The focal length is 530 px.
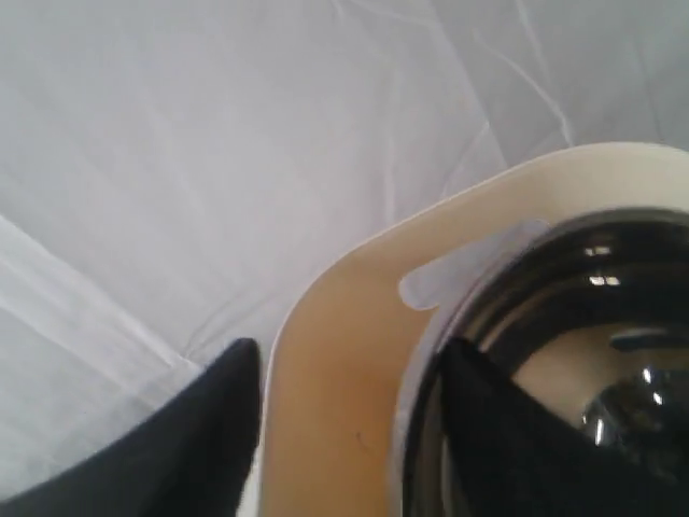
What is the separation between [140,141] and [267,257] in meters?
0.110

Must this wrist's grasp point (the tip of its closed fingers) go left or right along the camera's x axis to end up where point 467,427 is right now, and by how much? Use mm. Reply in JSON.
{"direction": "right", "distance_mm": 22}

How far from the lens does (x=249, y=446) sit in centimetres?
10.9

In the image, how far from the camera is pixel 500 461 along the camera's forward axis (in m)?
0.082

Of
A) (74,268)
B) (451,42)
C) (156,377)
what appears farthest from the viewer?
(156,377)

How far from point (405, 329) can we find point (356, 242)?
4.11 inches

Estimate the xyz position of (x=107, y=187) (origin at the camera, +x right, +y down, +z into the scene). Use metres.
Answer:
(-0.142, -0.028, 0.321)

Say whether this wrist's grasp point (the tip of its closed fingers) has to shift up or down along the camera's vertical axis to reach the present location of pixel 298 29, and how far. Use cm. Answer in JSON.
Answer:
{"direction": "up", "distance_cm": 13.9}

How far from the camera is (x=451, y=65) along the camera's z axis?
11.64 inches

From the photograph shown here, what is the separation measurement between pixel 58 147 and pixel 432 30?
21.8cm

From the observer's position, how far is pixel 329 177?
1.078 feet

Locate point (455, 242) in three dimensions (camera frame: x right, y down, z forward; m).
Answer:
(0.051, 0.004, 0.240)

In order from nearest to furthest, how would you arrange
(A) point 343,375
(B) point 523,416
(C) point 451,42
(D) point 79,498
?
(D) point 79,498, (B) point 523,416, (A) point 343,375, (C) point 451,42

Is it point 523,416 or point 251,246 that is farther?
point 251,246

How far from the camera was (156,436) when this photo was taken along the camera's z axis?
0.078 metres

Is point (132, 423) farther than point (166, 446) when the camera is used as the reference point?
Yes

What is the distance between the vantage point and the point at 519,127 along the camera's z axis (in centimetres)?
32.0

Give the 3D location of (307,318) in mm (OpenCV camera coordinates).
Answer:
(-16, 37, 233)

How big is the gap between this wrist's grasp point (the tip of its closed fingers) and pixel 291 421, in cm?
9.4

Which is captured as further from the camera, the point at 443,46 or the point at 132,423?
the point at 132,423

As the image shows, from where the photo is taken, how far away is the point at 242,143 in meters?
0.311

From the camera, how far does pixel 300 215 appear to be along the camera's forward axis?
0.344 meters

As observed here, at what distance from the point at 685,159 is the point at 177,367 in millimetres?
361

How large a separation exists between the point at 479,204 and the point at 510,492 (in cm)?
16.5

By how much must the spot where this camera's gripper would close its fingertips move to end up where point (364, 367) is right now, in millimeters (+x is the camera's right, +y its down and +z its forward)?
(9, 32, 136)

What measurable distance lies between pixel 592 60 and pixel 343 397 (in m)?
0.230

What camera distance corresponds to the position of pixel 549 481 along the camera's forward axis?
0.066 meters
